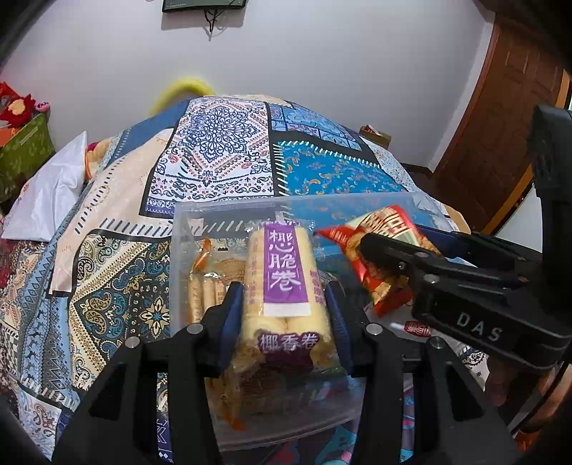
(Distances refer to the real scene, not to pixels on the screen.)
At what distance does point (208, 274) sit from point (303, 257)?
5.7 centimetres

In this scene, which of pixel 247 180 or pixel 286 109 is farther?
pixel 286 109

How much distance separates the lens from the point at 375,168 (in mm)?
388

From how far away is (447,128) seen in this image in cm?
145.8

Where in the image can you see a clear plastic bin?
(200, 214)

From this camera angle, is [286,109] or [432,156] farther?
[432,156]

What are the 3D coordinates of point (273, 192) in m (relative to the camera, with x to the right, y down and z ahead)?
(-0.017, -0.047, 0.268)

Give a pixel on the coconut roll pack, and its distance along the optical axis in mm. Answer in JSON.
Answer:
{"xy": [286, 282], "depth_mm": 111}

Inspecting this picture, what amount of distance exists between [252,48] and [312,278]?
1195 mm

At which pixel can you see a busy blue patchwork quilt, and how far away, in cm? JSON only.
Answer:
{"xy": [222, 157], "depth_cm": 30.0}

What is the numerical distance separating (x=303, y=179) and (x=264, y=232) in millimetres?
158

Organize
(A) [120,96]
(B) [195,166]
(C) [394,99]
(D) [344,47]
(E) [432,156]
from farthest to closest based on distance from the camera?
(E) [432,156], (C) [394,99], (D) [344,47], (A) [120,96], (B) [195,166]

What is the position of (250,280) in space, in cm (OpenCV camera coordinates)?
(-1.9, 2.6, 11.3)

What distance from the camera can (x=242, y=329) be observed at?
9.1cm

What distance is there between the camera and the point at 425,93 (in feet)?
3.849

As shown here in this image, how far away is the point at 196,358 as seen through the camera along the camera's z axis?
0.062m

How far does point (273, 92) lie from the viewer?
1.045 m

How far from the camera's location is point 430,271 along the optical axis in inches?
3.26

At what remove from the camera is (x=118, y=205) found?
0.683 feet

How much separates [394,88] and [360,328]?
162.1cm
